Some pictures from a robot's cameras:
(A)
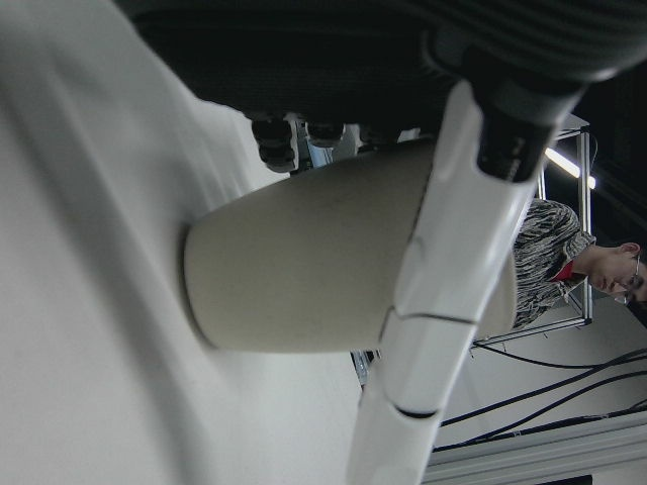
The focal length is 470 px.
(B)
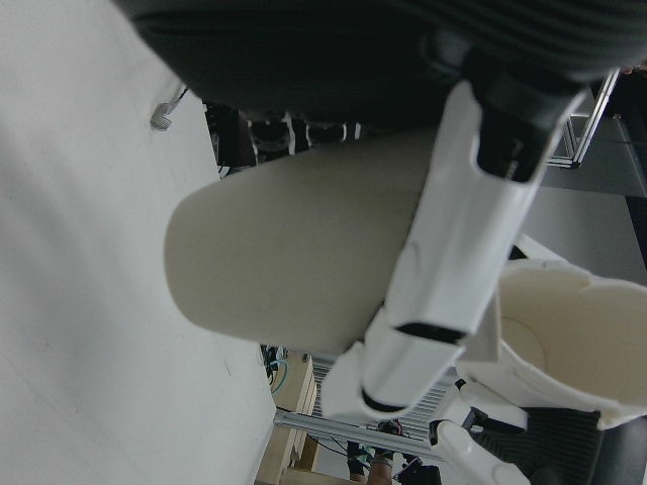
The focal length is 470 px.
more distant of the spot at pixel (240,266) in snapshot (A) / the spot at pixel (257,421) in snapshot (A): The spot at pixel (257,421) in snapshot (A)
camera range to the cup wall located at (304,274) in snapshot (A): 5 inches
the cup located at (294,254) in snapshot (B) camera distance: 5 inches
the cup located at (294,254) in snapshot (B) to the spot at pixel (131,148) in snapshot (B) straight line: 17 inches
